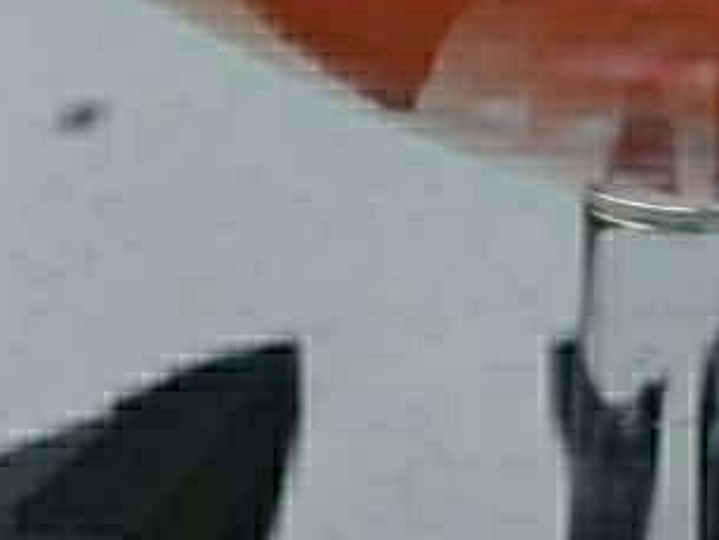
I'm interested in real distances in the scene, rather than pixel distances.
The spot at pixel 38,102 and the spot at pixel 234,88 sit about 3.7cm from each other.
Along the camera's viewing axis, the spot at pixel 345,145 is 28.1cm out.
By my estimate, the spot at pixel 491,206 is 26.5cm from the camera.
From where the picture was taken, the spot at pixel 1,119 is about 29.9cm away.
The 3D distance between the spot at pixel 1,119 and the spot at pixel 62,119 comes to 1.2cm.
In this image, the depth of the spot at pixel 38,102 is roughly 30.0cm.
